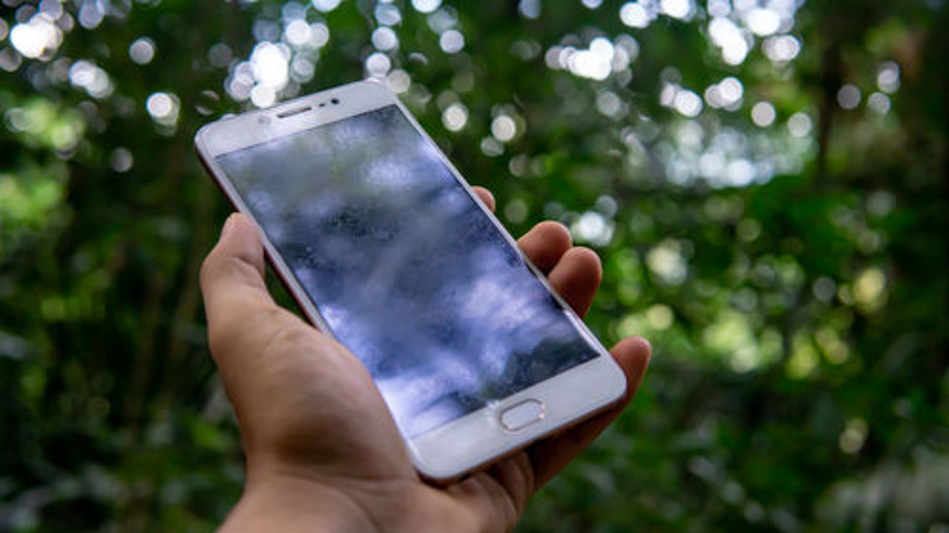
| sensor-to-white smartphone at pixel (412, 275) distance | 385 mm |
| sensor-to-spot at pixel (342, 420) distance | 331 mm |
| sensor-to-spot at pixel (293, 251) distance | 382 mm |
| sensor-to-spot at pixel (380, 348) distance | 368 mm |
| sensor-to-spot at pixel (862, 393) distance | 487 mm |
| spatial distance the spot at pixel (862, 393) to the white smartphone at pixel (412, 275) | 211 mm |
